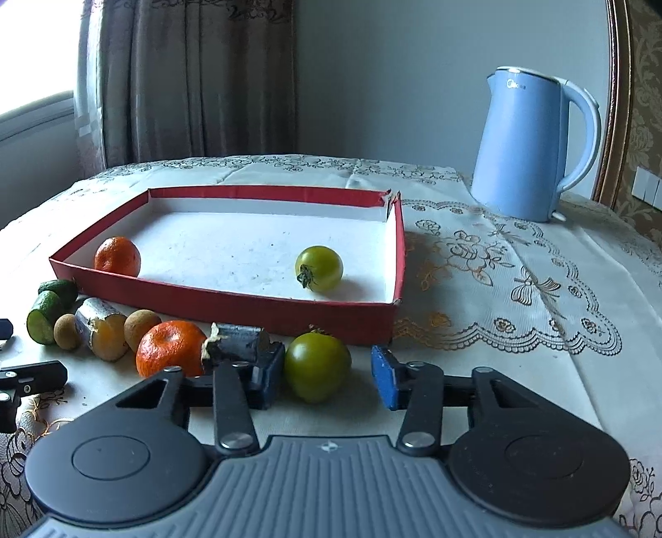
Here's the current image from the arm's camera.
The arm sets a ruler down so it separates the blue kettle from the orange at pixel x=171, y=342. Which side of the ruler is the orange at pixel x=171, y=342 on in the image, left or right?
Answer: left
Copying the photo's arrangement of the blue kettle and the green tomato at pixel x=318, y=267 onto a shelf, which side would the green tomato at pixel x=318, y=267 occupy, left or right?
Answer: left
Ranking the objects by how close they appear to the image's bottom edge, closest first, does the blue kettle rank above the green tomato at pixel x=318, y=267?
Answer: no
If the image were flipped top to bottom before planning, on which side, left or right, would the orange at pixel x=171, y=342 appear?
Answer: left
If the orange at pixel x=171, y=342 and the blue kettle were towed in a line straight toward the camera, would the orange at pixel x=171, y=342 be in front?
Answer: yes
